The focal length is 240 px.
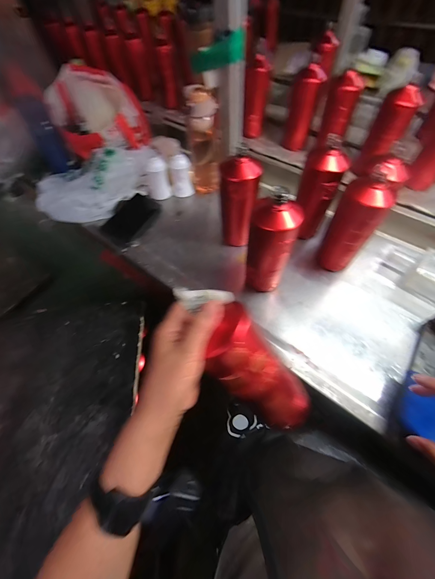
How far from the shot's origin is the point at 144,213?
64.1cm

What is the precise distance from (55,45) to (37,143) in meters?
0.818

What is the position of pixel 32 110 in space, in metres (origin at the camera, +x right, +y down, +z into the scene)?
(-0.496, -0.481, 0.654)

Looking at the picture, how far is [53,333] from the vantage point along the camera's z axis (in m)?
0.622

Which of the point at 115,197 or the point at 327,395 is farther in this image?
the point at 115,197

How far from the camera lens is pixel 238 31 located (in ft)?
1.522

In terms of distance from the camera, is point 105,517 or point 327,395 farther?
point 327,395

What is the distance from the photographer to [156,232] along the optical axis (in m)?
0.611

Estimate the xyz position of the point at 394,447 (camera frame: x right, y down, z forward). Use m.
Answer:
(0.260, 0.232, 0.357)

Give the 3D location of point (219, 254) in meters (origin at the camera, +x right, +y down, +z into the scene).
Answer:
(0.006, -0.084, 0.579)

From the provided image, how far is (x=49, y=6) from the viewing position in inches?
40.11

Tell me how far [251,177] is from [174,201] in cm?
30.6

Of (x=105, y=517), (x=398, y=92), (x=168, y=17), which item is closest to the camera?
(x=105, y=517)

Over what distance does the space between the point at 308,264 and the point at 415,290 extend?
0.694ft

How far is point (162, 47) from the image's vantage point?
79.0cm

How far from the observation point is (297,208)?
37.1cm

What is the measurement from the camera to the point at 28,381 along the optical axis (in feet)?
1.792

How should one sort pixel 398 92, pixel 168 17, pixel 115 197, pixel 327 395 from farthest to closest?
pixel 168 17, pixel 115 197, pixel 398 92, pixel 327 395

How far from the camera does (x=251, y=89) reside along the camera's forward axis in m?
0.697

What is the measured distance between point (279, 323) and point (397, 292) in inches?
9.86

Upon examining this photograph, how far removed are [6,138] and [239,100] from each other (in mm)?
725

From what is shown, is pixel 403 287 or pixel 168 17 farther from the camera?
pixel 168 17

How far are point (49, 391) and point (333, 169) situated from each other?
2.439 feet
